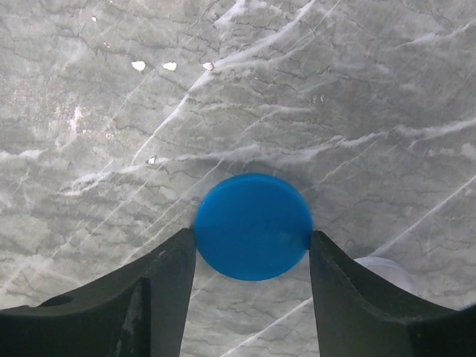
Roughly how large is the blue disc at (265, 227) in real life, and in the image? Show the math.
Real size ≈ 5.0 cm
Opposite edges: (193, 227), (312, 227)
Size in pixels = 312 − 193 = 119 px
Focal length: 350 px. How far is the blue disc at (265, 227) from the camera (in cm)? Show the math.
Distance from the camera = focal length × real size / size in pixels = 350 × 5.0 / 119 = 14.7 cm
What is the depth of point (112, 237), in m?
0.152
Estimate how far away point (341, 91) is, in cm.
13.0
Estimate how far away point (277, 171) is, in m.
0.142
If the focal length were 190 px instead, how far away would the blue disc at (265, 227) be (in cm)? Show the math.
Distance from the camera = focal length × real size / size in pixels = 190 × 5.0 / 119 = 8.0 cm
